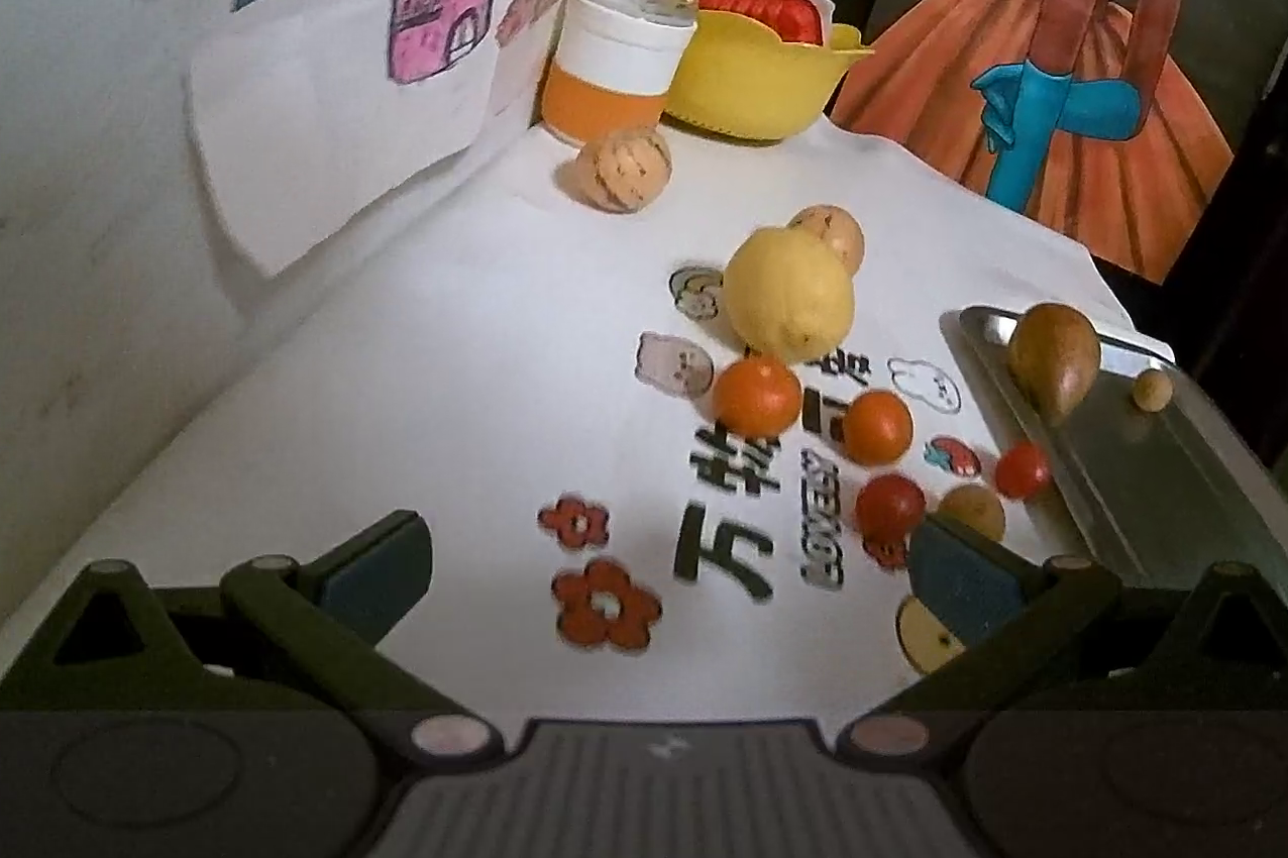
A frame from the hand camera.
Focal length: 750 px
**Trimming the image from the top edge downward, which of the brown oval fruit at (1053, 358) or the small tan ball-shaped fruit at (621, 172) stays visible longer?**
the brown oval fruit

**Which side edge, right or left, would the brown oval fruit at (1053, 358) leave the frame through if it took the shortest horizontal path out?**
right

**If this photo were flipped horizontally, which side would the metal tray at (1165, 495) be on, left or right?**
left

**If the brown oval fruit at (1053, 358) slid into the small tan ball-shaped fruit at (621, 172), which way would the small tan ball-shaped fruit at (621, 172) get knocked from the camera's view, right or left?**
left

